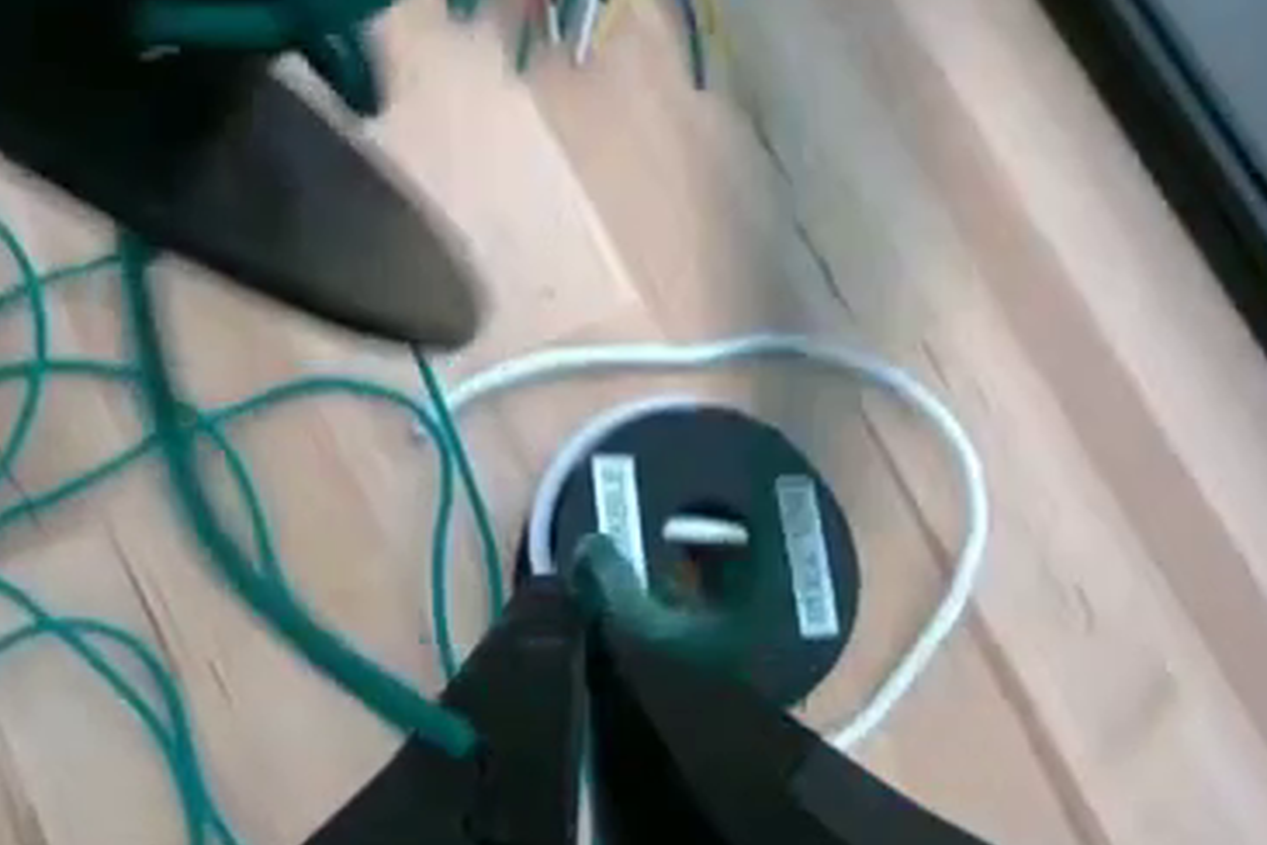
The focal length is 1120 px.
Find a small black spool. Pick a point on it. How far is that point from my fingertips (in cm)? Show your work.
Where the fingertips would meet: pixel (588, 632), depth ≈ 10.9 cm
Small black spool: pixel (701, 465), depth ≈ 23.9 cm
Forward = object depth − fingertip depth = 23.9 − 10.9 = 13.0 cm
Right of the fingertips ≈ 3.7 cm
Down from the fingertips ≈ -1.3 cm
Straight-line distance = √(forward² + right² + down²) = √(13.0² + 3.7² + (-1.3)²) = 13.6 cm
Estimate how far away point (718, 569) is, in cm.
23.5
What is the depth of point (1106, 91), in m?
0.351
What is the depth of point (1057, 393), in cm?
31.2
